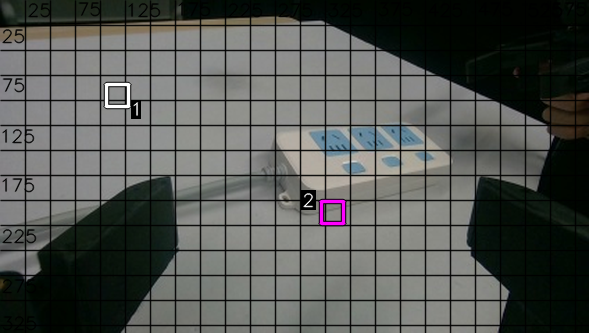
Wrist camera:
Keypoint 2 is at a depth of 23.8 centimeters.
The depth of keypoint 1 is 29.3 centimeters.
